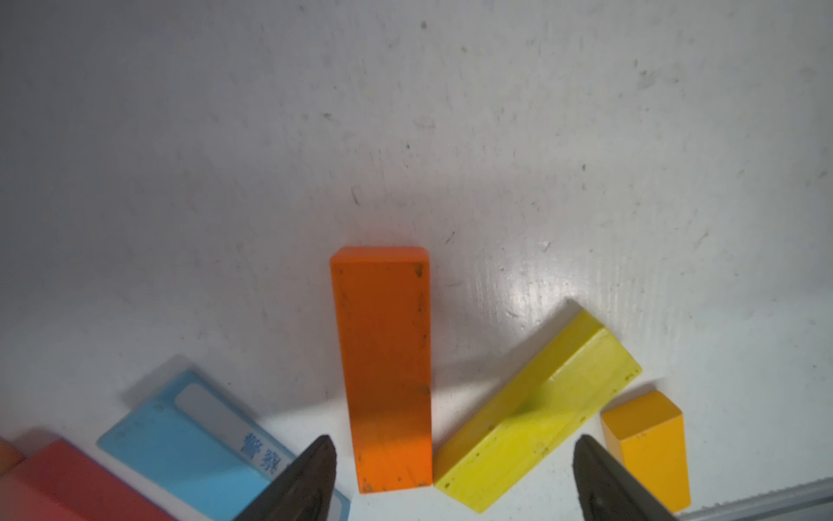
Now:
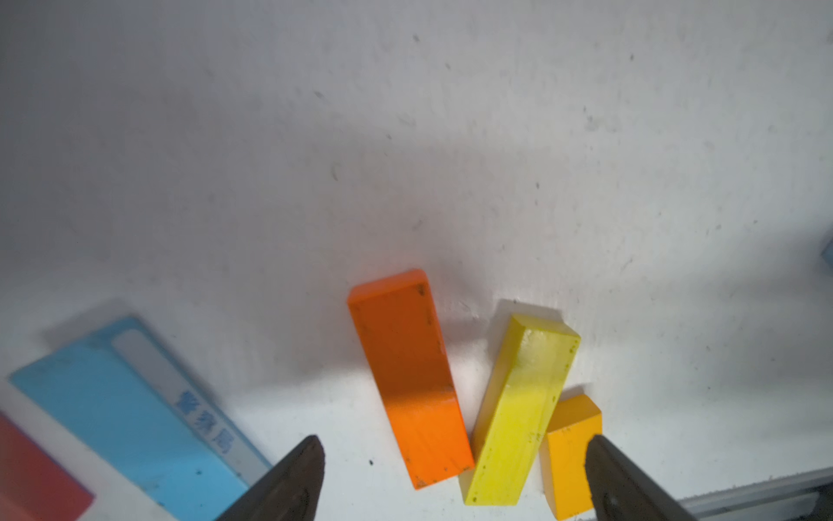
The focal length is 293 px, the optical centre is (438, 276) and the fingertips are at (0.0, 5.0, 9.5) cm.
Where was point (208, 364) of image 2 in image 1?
[263, 405]
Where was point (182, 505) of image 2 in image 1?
out of view
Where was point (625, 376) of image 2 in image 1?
[706, 365]
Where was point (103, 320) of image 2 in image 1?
[167, 376]
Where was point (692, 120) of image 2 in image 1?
[783, 44]
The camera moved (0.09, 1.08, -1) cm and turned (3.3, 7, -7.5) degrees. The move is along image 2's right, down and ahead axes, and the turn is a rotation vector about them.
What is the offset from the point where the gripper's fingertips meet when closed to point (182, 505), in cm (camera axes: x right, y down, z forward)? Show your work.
In image 1: out of view, so can't triangulate
Estimated depth ≈ 11.2 cm
Right of the camera ≈ -9.9 cm
Down from the camera ≈ 8.2 cm
From the fingertips = (right, down, depth) - fingertips = (-9.9, 8.2, 11.2) - (0.0, 5.0, 9.5) = (-9.9, 3.2, 1.7) cm
If I closed now, would that point be between the fingertips? no
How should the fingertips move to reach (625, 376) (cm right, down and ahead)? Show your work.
In image 1: (706, 365)
Lens distortion: small
Corrected for the turn = (706, 365) rotated by (-3.3, -7, 7.5) degrees = (638, 404)
Disparity in y = 404 - 376 = 28 px
Pixels from centre = 404 - 276 = 128 px
Depth = (focal length * move down - pixels from centre * move ahead) / disparity = (293 * 1.08 - 128 * (-1)) / 28 = (316.44 - (-128)) / 28 = 444.44 / 28 = 15.9 cm
Right of the camera ≈ 10.1 cm
Down from the camera ≈ 5.0 cm
From the fingertips = (right, down, depth) - fingertips = (10.1, 5.0, 15.9) - (0.0, 5.0, 9.5) = (10.1, 0.0, 6.4) cm
If I closed now, would that point be between the fingertips? no
